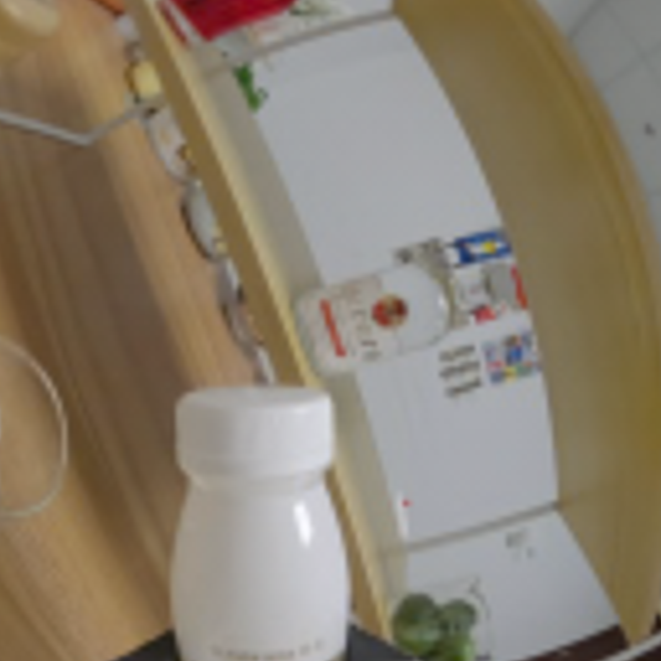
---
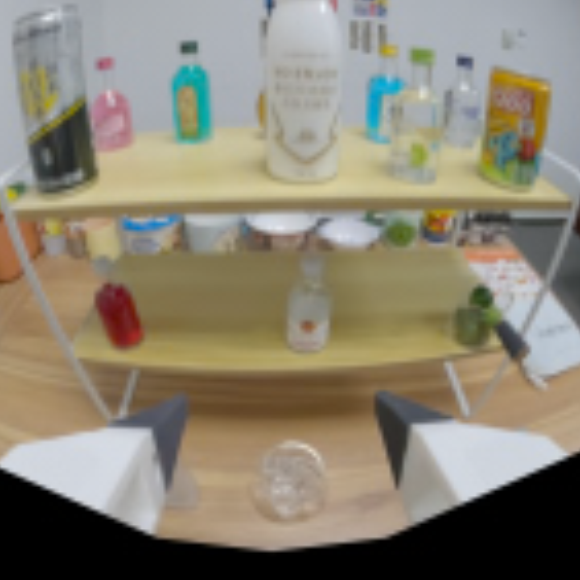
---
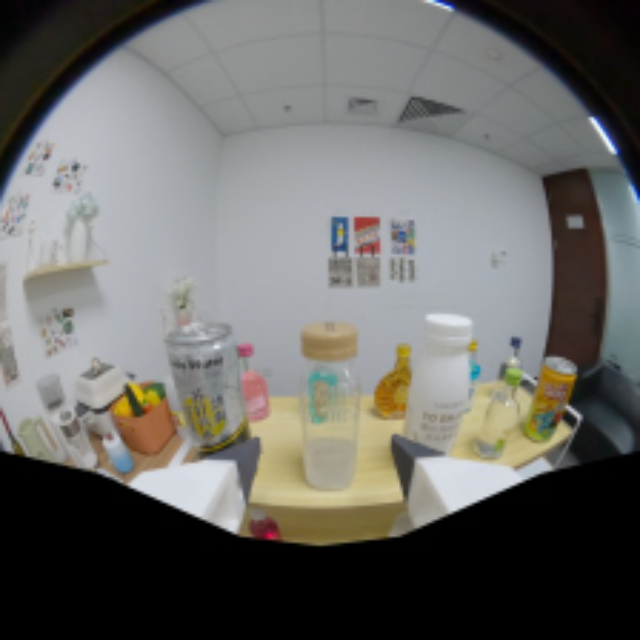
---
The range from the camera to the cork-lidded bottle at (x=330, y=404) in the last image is 6 in.
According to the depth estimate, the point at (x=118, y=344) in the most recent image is 33 in from the camera.
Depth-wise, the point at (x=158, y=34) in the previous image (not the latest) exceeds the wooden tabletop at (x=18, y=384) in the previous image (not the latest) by 42 in.
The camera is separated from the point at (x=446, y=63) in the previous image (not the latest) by 66 in.
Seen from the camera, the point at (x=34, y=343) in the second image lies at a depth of 21 in.
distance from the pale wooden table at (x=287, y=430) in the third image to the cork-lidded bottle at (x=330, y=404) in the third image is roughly 6 in
